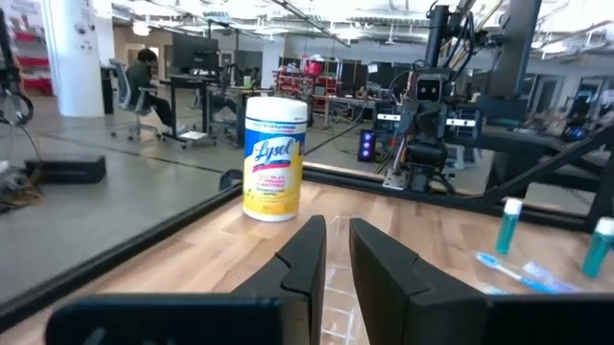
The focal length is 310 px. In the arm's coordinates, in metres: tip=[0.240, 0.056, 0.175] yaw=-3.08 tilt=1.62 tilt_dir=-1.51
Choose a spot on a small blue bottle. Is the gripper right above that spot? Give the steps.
Small blue bottle: pixel (596, 245)
Spot straight below the gripper: below the picture
Gap right in the picture ≈ 0.354 m
Gap up in the picture ≈ 0.236 m
Picture right, in the arm's axes = (cos(yaw), sin(yaw)) = (cos(-3.08), sin(-3.08)) = (-0.998, -0.062)
Picture up, in the arm's axes = (-sin(yaw), cos(yaw)) = (0.062, -0.998)
Move = gap right * picture right + gap up * picture up = 0.354 * (-0.998, -0.062) + 0.236 * (0.062, -0.998) = (-0.339, -0.257) m
Goal = tip + move = (0.240, 0.056) + (-0.339, -0.257) = (-0.099, -0.201) m
Length of the move = sqrt((-0.339)^2 + (-0.257)^2) = 0.425 m
Lined up (within 0.02 m)? 0.425 >= 0.02, so no
